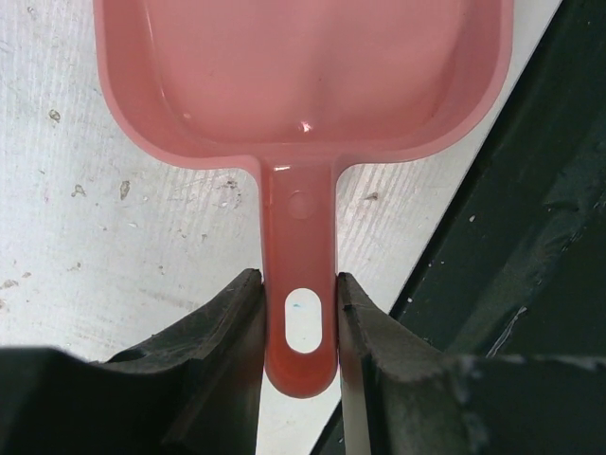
Query: The pink dustpan at [303, 66] — depth?
A) 4.4 inches
B) 6.9 inches
Result: B)
Query: Calculate the distance from the pink dustpan at [303, 66] to the surface at [365, 211].
A) 2.1 inches
B) 3.0 inches
Result: B)
Query: Give me the range from the camera to the surface at [182, 231].
A) 8.6 inches
B) 13.2 inches
Result: A)
